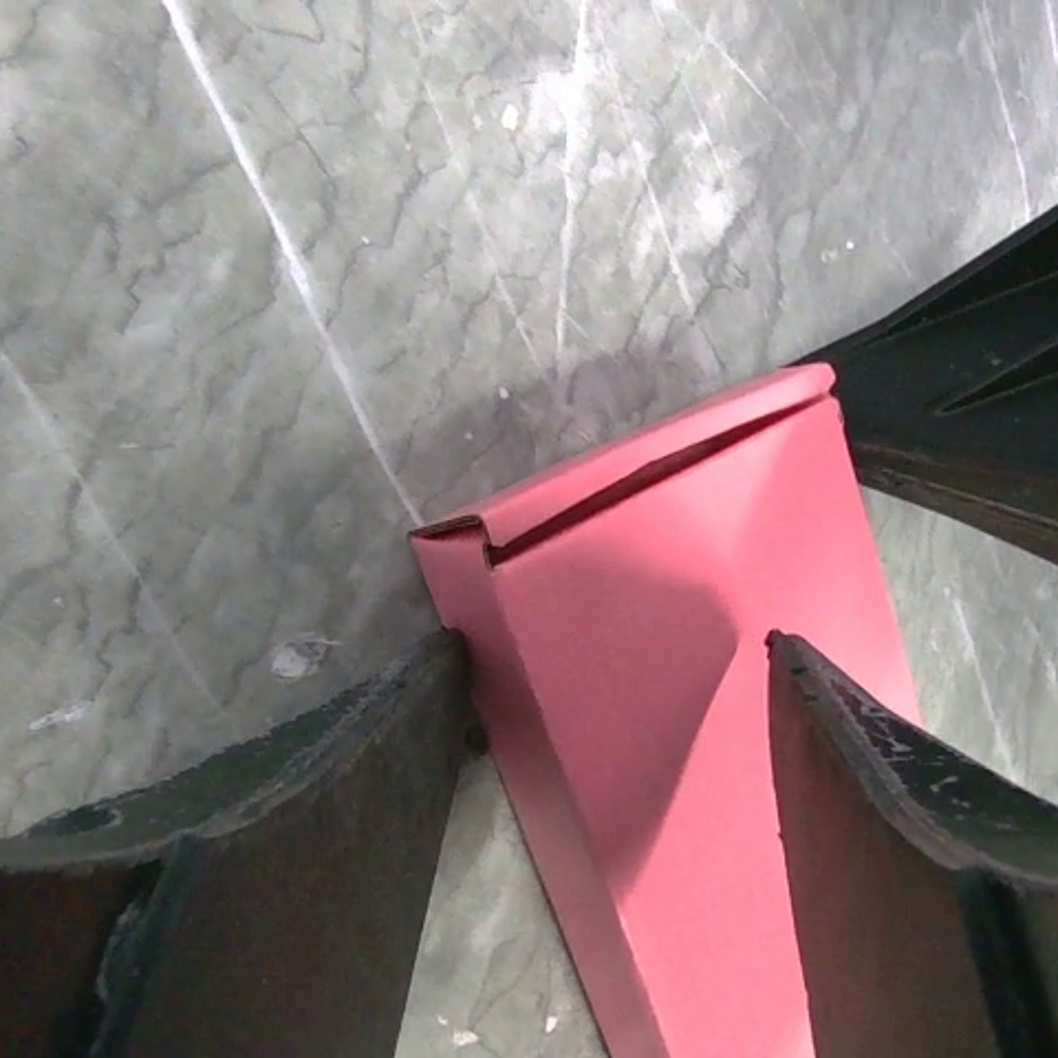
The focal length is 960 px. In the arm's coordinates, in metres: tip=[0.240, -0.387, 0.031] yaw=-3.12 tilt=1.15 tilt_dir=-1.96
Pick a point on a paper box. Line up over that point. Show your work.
Paper box: pixel (613, 574)
Going straight down, the gripper lands at: (609, 646)
Gap right in the image: about -0.005 m
Gap up in the image: about 0.011 m
Image right, in the arm's axes = (cos(yaw), sin(yaw)) = (cos(-3.12), sin(-3.12)) = (-1.000, -0.022)
Image up, in the arm's axes = (-sin(yaw), cos(yaw)) = (0.022, -1.000)
Move = gap right * image right + gap up * image up = -0.005 * (-1.000, -0.022) + 0.011 * (0.022, -1.000) = (0.005, -0.011) m
Goal = tip + move = (0.240, -0.387) + (0.005, -0.011) = (0.245, -0.398) m
Distance to move = sqrt(0.005^2 + (-0.011)^2) = 0.012 m
Lined up already (within 0.02 m)? 0.012 < 0.02, so yes
